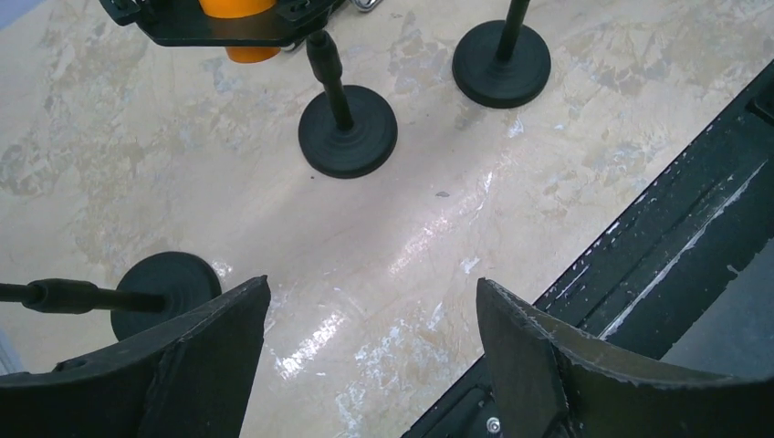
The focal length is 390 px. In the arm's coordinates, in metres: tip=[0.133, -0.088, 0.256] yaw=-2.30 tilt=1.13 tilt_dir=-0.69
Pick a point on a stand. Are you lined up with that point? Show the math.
Stand: pixel (501, 64)
Where the gripper would land if it went straight down: (402, 318)
Gap right in the picture: about 0.114 m
Gap up in the picture: about 0.273 m
Picture right, in the arm's axes = (cos(yaw), sin(yaw)) = (cos(-2.30), sin(-2.30)) = (-0.666, -0.746)
Picture up, in the arm's axes = (-sin(yaw), cos(yaw)) = (0.746, -0.666)
Move = gap right * picture right + gap up * picture up = 0.114 * (-0.666, -0.746) + 0.273 * (0.746, -0.666) = (0.128, -0.267) m
Goal = tip + move = (0.133, -0.088) + (0.128, -0.267) = (0.261, -0.355) m
Length of the move = sqrt(0.128^2 + (-0.267)^2) = 0.296 m
Lined up (within 0.02 m)? 0.296 >= 0.02, so no
